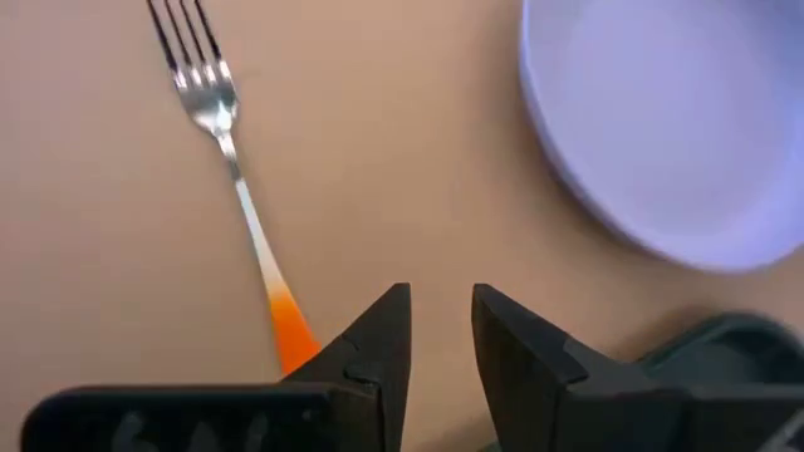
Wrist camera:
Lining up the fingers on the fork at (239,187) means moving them 9.1 cm to the left and 0.7 cm up.
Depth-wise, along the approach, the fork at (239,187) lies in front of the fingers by 9.6 cm.
